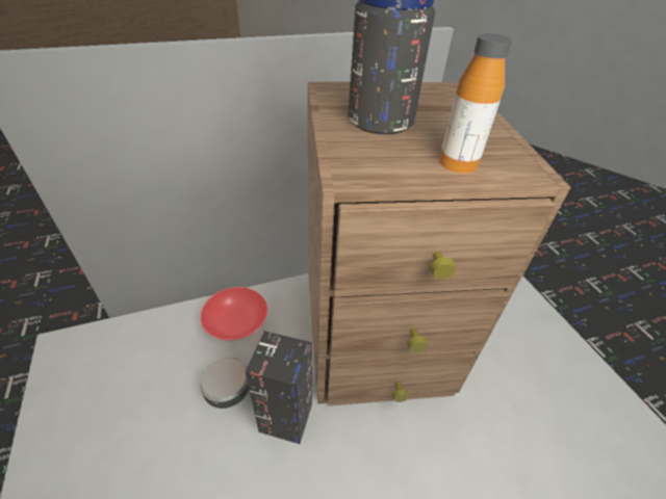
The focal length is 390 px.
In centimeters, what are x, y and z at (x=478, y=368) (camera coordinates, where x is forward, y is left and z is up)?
(75.5, -28.3, -23.2)

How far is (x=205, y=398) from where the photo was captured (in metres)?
0.67

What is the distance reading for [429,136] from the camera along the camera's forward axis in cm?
48.3

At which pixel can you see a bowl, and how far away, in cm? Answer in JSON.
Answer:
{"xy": [233, 313], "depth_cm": 82.4}

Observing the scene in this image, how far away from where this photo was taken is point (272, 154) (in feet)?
3.54

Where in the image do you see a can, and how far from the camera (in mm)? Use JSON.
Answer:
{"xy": [224, 383], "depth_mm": 675}

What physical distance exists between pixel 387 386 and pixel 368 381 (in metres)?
0.04

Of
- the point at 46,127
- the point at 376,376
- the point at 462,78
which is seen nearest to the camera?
the point at 462,78

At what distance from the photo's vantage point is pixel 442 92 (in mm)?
594

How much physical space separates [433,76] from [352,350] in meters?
0.86

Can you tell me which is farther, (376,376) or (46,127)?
(46,127)

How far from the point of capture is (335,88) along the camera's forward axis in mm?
586

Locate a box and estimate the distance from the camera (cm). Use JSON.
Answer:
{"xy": [281, 386], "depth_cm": 51.6}

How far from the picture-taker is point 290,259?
4.518 ft

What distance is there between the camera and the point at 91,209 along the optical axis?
1.01 m

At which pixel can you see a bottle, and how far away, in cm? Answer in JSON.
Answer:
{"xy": [476, 104], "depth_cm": 37.1}

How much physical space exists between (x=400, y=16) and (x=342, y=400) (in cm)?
56.9

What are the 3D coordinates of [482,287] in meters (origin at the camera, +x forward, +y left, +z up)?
(0.491, -0.189, -0.048)

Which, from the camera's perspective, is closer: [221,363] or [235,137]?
[221,363]

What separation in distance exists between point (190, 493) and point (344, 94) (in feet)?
2.10

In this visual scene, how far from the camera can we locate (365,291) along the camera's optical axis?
0.47m
